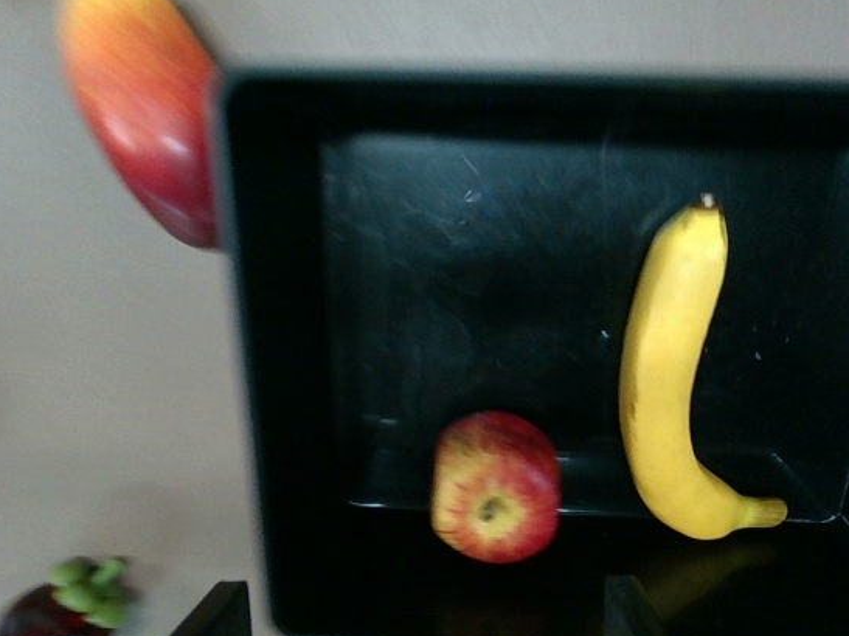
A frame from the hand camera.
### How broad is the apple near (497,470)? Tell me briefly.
Probably around 2.4 inches.

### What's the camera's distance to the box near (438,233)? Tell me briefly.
Estimated at 12.3 inches.

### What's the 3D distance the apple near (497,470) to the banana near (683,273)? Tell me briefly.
Looks like 5.0 inches.

